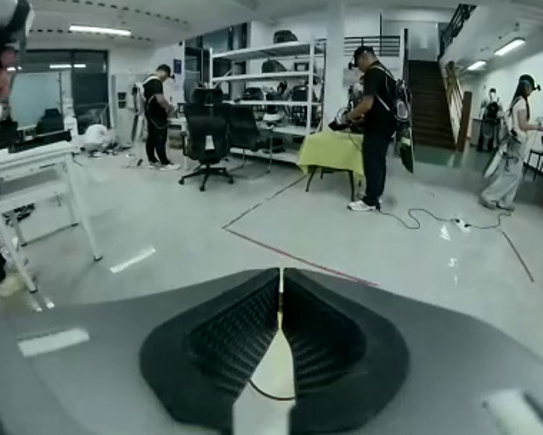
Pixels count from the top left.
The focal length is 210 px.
what is distance of the surface at (123, 269) to the camera
[1] 8.6 ft
[2] 4.5 ft

2

Please give distance of the surface at (100, 284) from the surface at (285, 153).
[1] 5.7 ft
[2] 2.0 ft
[3] 3.4 ft
[4] 9.8 ft

4

How far does the camera sit from the surface at (215, 103)?
[1] 4.7 ft
[2] 6.9 ft
[3] 2.2 ft
[4] 3.2 ft

2

How far back from the surface at (100, 284) is the surface at (330, 62) along the optical axis?
[1] 2.5 ft
[2] 4.9 ft
[3] 3.5 ft

2

Work out how far the surface at (285, 153) is from the camera's viewpoint.
[1] 5.2 ft
[2] 24.5 ft
[3] 11.3 ft

3

Is it the surface at (346, 272) or the surface at (373, 108) that's closer to the camera?
[1] the surface at (346, 272)
[2] the surface at (373, 108)

1

